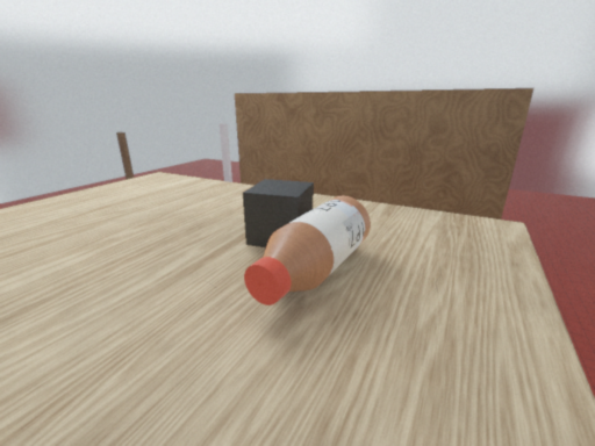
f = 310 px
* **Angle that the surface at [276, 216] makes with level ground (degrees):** 90
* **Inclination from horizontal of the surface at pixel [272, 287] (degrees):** 89
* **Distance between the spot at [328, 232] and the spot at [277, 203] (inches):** 3
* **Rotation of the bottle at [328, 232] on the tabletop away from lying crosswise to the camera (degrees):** 58
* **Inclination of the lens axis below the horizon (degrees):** 22
